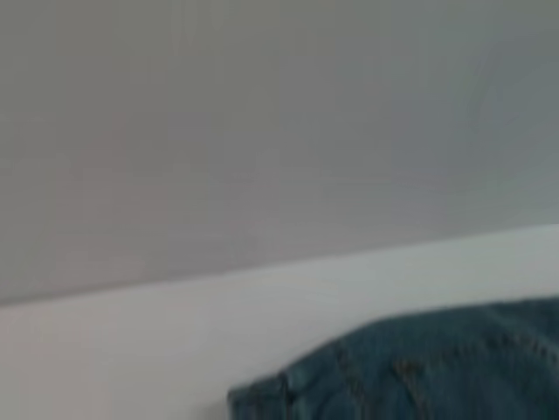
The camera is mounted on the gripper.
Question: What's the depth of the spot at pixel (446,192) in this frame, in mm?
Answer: Approximately 498 mm

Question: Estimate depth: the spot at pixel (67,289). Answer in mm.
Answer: Approximately 454 mm

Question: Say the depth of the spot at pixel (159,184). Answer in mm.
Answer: Approximately 414 mm

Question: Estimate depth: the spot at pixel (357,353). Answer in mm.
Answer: Approximately 411 mm

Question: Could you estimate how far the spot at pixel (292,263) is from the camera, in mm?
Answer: Approximately 501 mm

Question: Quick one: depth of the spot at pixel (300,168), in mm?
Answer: Approximately 439 mm

